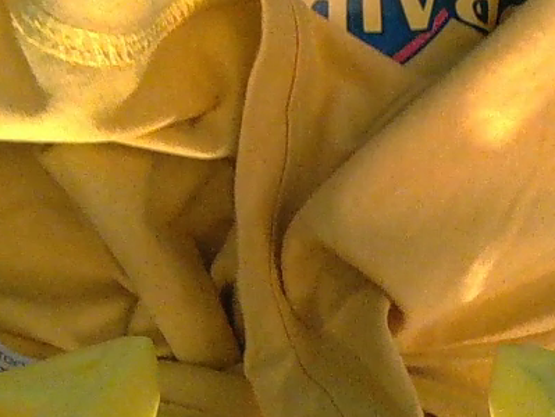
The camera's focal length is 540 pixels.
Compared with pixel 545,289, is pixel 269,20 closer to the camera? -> yep
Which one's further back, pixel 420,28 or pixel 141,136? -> pixel 420,28
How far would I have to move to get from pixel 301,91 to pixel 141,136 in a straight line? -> 1.7 inches
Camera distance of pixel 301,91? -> 5.5 inches
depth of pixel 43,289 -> 5.9 inches
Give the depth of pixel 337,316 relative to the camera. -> 5.3 inches
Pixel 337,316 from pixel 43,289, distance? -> 3.1 inches
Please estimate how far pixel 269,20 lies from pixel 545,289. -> 4.1 inches
